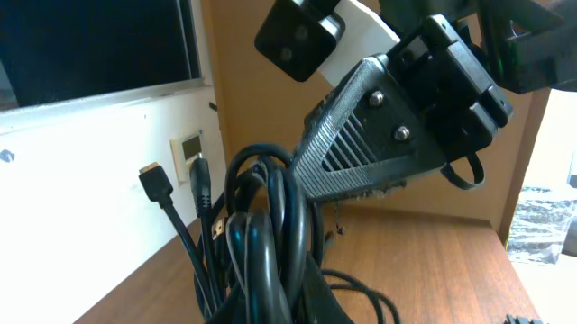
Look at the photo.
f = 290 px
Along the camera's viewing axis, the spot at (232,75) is 90.2 cm out.
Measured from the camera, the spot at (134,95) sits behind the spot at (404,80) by 52.9 cm.
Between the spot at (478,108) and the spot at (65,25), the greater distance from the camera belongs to the spot at (65,25).
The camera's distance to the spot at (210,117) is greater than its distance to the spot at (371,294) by 36.3 cm.
